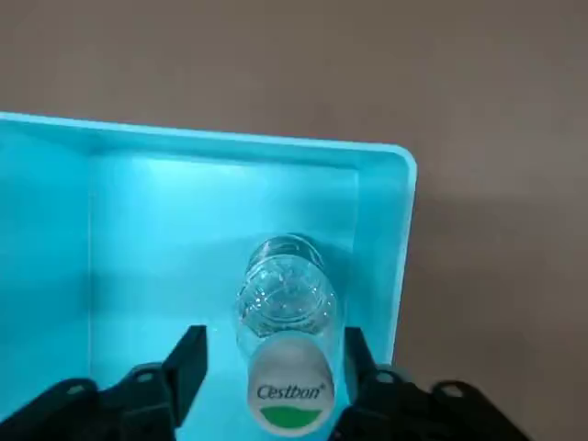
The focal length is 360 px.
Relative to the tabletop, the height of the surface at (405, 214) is 3.8 inches.
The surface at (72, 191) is 0.8 inches above the tabletop.
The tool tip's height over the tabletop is 5.7 inches.
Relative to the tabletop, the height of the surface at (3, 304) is 3.3 inches.
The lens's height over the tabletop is 11.5 inches.
